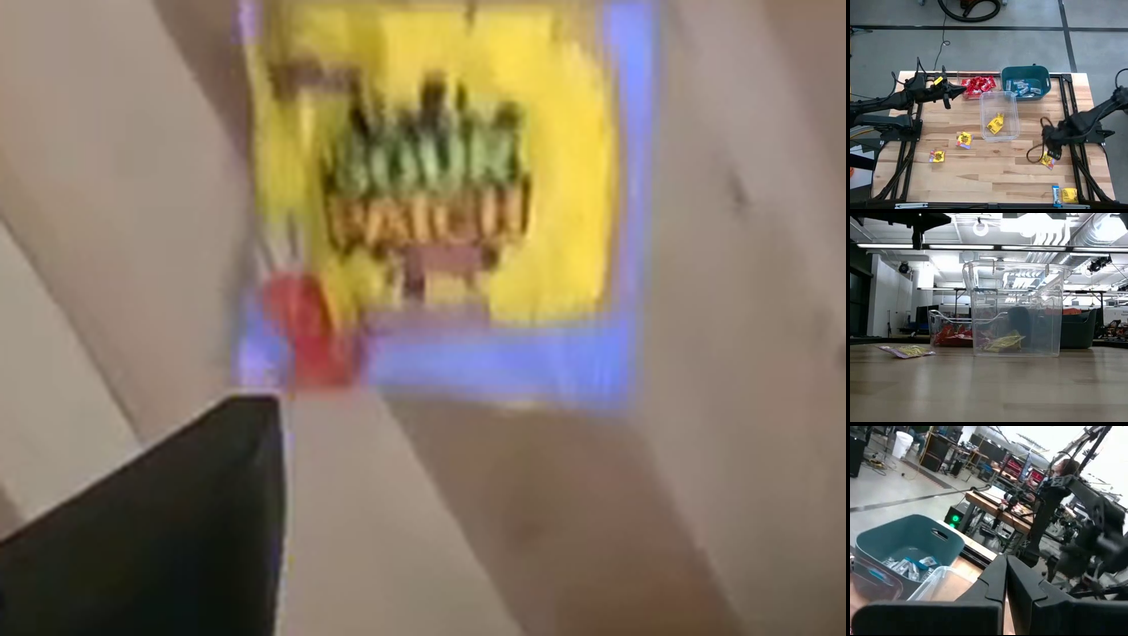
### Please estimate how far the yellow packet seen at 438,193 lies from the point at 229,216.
Roughly 4.4 centimetres.

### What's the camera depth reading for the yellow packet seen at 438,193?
Close to 24.3 centimetres.

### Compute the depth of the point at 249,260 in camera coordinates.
About 26.1 centimetres from the camera.

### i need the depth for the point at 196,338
Around 27.0 centimetres.

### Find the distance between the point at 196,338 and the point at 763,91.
Just about 12.2 centimetres.

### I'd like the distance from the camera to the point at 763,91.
Maybe 23.2 centimetres.

